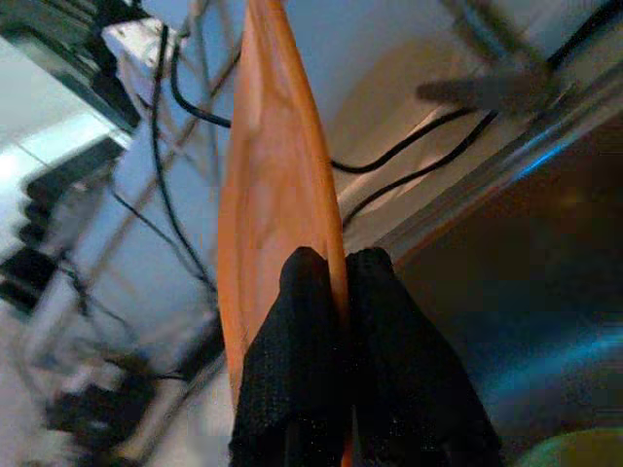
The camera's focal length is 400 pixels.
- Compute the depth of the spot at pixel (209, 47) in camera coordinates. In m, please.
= 0.311
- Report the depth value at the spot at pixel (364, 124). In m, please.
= 0.335
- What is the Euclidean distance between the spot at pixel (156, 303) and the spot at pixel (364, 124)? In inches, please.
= 14.5
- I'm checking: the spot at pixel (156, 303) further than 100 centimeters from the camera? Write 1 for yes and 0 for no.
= 0
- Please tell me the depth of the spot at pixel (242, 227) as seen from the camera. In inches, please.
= 8.2
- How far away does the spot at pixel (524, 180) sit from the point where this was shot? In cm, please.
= 25.1
